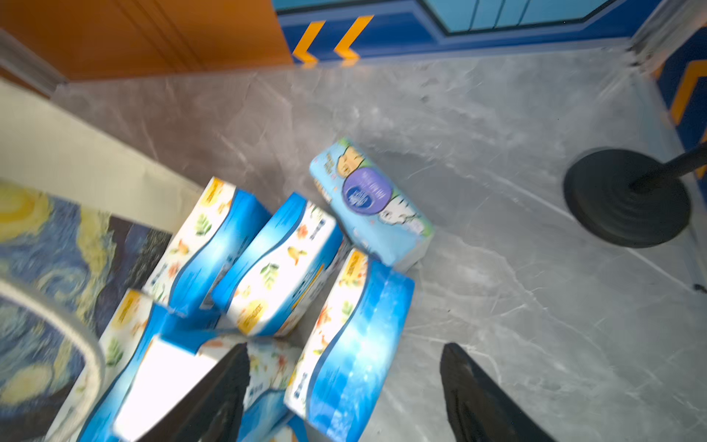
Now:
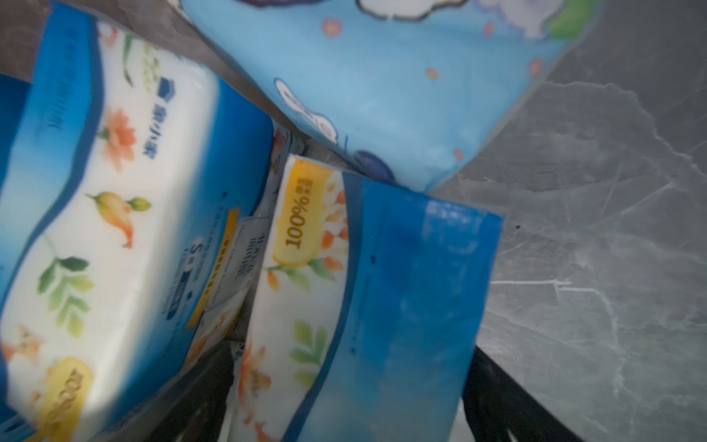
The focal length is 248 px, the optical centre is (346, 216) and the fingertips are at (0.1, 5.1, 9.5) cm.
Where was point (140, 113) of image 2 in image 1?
[311, 227]
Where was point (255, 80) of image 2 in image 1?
[346, 226]
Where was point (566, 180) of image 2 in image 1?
[473, 292]
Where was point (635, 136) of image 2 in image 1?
[506, 278]
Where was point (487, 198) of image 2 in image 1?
[434, 292]
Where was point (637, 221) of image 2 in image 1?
[509, 321]
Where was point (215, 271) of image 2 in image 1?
[309, 286]
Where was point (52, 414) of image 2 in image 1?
[247, 319]
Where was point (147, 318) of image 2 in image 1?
[289, 292]
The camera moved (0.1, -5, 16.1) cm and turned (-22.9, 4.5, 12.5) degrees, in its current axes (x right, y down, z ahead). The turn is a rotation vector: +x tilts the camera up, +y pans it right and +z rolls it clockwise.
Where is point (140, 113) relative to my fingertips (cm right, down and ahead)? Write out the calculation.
Match in image 1: (311, 227)
Lens distortion: small
Corrected for the turn = (311, 227) rotated by (22.9, -4.5, -12.5) degrees = (280, 135)
Disparity in x = 280 - 140 = 140 px
Pixels from centre = 280 - 346 = -66 px
Depth = (focal length · move right - pixels from centre · move ahead) / disparity = (248 · 0.1 - (-66) · 16.1) / 140 = (24.8 - (-1062.6)) / 140 = 1087.4 / 140 = 7.8 cm
Right of the camera ≈ -6.5 cm
Down from the camera ≈ -3.0 cm
From the fingertips = (right, down, depth) - fingertips = (-6.5, -3.0, 7.8) - (0.1, 5.1, 9.5) = (-6.6, -8.1, -1.7) cm
Between the fingers? no
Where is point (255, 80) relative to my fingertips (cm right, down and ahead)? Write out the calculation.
Match in image 1: (346, 226)
Lens distortion: small
Corrected for the turn = (346, 226) rotated by (22.9, -4.5, -12.5) degrees = (317, 126)
Disparity in x = 317 - 255 = 62 px
Pixels from centre = 317 - 346 = -29 px
Depth = (focal length · move right - pixels from centre · move ahead) / disparity = (248 · 0.1 - (-29) · 16.1) / 62 = (24.8 - (-466.9)) / 62 = 491.7 / 62 = 7.9 cm
Right of the camera ≈ -2.9 cm
Down from the camera ≈ -4.1 cm
From the fingertips = (right, down, depth) - fingertips = (-2.9, -4.1, 7.9) - (0.1, 5.1, 9.5) = (-3.0, -9.2, -1.6) cm
Between the fingers? no
